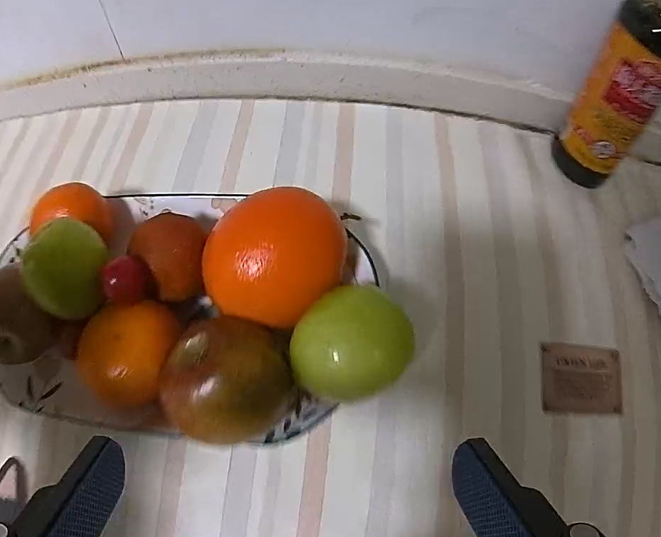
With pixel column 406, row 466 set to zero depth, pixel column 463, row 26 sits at 59 mm.
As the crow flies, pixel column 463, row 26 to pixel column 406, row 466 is 317 mm.
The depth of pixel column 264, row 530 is 218 mm.
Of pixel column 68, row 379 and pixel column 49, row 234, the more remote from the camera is pixel column 68, row 379.
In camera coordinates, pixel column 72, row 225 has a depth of 212 mm.
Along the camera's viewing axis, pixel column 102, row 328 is 210 mm out.
